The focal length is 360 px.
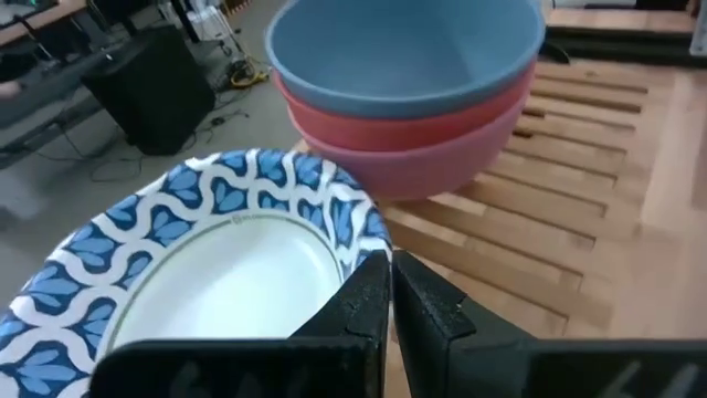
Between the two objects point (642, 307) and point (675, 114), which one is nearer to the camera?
point (642, 307)

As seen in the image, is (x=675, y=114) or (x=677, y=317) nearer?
(x=677, y=317)

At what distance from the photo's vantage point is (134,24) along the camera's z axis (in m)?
2.630

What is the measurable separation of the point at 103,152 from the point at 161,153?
0.515 m

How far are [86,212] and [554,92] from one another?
7.794 ft

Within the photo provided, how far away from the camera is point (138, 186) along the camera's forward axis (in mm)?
2035

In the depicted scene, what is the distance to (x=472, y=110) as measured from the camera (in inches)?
6.47

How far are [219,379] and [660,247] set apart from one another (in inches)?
18.05

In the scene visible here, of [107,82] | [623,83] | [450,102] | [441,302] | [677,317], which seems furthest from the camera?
[107,82]

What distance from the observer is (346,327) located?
0.200 ft

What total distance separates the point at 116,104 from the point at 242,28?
174.9 cm

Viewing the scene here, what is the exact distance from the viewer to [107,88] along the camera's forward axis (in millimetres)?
1883

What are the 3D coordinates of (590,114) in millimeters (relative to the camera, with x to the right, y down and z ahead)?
(178, -67, 270)

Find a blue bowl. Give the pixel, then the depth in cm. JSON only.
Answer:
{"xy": [409, 55], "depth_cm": 26.8}

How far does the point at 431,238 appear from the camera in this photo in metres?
0.225

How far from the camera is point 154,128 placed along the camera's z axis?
205.5 centimetres

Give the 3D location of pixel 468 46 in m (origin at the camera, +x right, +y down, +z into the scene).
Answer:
(0.078, -0.108, 0.246)

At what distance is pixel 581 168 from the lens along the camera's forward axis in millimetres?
238
